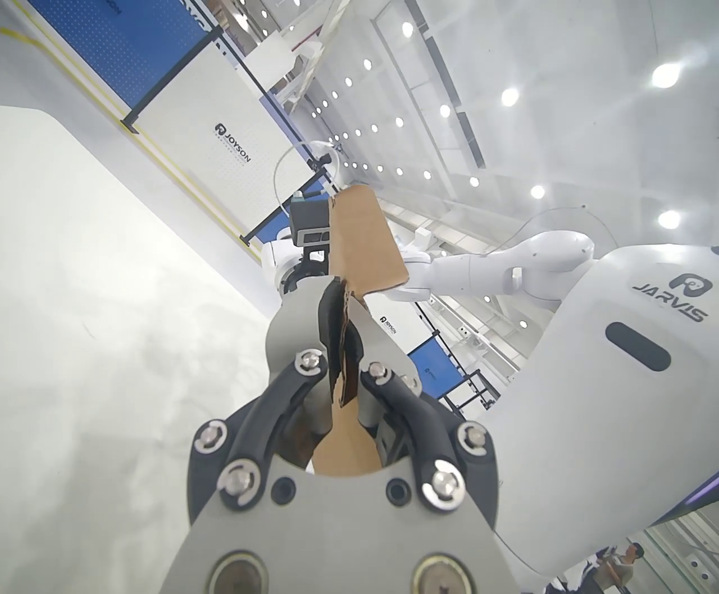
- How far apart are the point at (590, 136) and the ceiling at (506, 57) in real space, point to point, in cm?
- That's roughly 164.4 centimeters.
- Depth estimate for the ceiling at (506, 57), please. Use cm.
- Close to 359.1 centimeters.
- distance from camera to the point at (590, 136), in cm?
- I'd estimate 343.1 centimeters.
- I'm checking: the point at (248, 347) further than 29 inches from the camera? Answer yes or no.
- no
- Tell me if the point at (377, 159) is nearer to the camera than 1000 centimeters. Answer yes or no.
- yes
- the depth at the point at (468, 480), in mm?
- Close to 62 millimeters.
